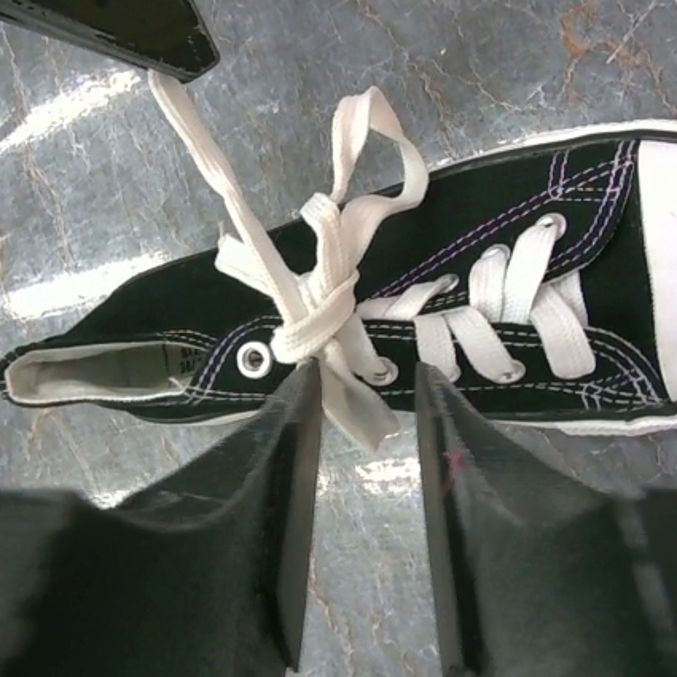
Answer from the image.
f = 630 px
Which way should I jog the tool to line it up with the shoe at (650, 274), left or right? It's right for the shoe at (650, 274).
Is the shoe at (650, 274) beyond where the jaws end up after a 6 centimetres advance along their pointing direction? No.
